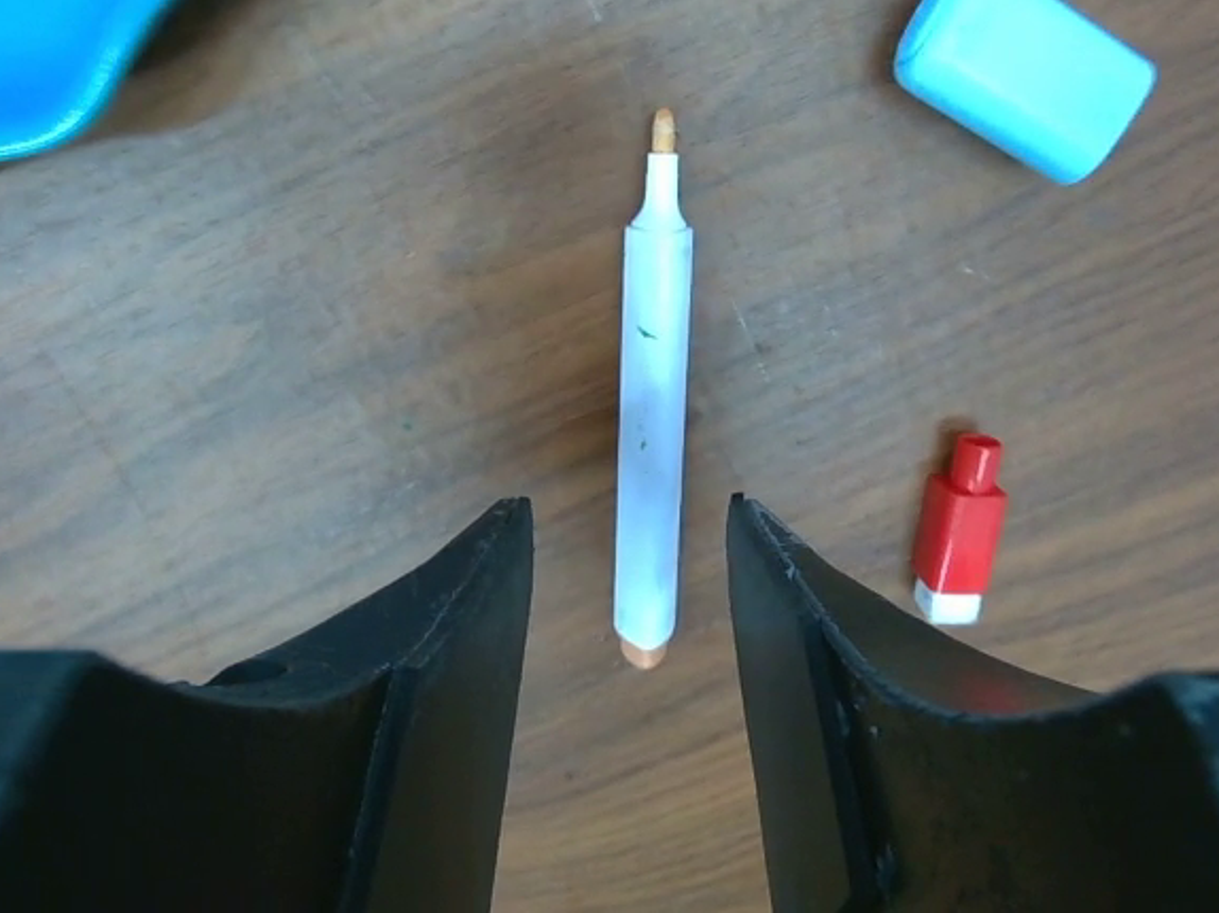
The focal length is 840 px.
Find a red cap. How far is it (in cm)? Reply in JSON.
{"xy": [958, 529], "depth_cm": 17.5}
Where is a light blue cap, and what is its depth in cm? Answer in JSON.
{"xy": [1024, 37], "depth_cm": 13.8}
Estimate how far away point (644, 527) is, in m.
0.171
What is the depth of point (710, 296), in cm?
16.6
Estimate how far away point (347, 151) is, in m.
0.151
